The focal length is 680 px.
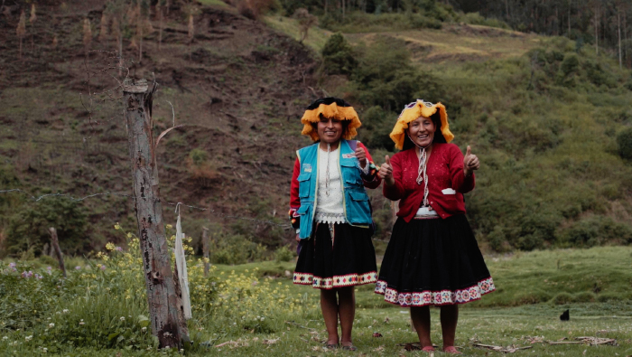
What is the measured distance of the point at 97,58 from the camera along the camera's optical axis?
4212 centimetres

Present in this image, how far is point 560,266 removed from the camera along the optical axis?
19156 millimetres

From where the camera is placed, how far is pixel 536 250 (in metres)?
27.2

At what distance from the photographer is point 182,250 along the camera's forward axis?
19.7 feet

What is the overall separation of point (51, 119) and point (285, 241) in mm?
14587

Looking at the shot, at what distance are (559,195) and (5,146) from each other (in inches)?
1083

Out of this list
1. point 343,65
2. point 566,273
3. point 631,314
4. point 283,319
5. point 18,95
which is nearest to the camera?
point 283,319

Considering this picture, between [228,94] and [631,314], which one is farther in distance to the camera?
[228,94]

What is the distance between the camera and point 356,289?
19078mm

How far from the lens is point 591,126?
139 feet

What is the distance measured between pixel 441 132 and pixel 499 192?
29.8 m

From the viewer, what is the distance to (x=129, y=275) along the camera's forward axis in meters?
7.23

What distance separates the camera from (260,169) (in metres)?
36.0

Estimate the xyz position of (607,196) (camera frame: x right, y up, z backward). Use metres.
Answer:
(15.46, -0.96, -36.22)

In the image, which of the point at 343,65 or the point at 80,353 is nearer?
the point at 80,353

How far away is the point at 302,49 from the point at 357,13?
61.6 ft

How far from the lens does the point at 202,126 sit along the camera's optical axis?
37.0m

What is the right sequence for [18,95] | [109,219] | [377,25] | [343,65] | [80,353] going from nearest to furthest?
[80,353] < [109,219] < [18,95] < [343,65] < [377,25]

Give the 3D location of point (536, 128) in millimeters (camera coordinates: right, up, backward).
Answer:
(13498, 3036, -41719)

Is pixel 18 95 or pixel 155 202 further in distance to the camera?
pixel 18 95

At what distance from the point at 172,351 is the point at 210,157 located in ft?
99.4

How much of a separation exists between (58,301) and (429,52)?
165 feet

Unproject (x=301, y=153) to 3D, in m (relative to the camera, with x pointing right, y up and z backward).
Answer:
(-0.14, 0.24, -6.49)
